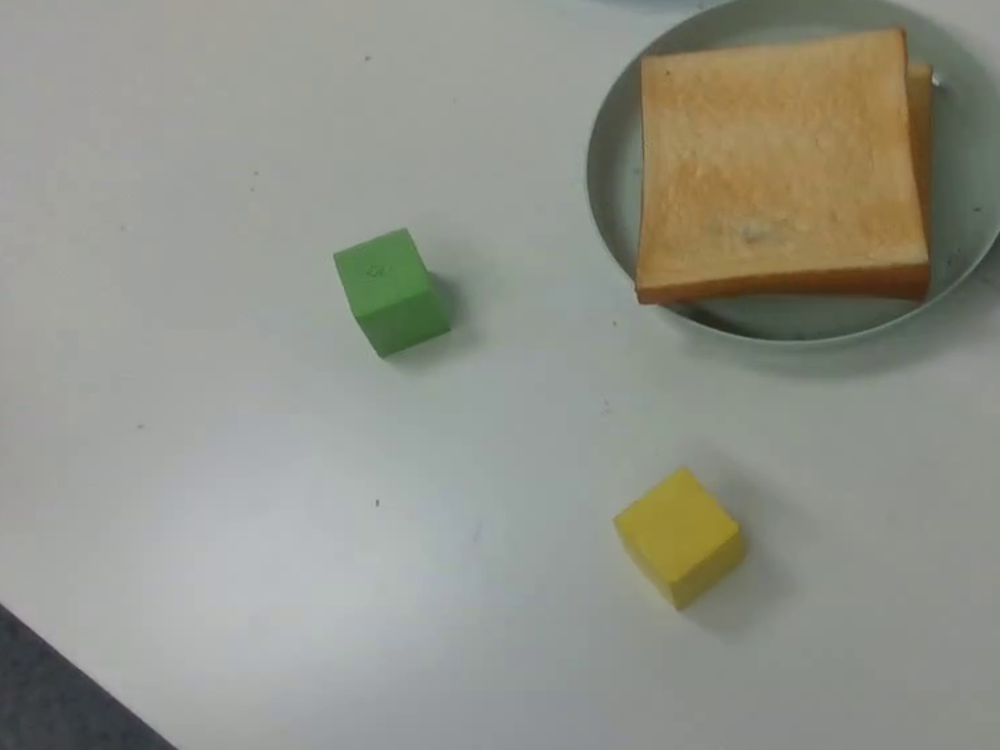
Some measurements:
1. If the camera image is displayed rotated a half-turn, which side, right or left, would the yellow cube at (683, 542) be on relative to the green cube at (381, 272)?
left
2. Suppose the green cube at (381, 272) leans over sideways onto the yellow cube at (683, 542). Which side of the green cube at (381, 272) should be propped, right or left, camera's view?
right
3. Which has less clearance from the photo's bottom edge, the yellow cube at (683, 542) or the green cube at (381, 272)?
the yellow cube
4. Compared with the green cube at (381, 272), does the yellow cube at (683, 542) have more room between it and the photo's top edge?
yes
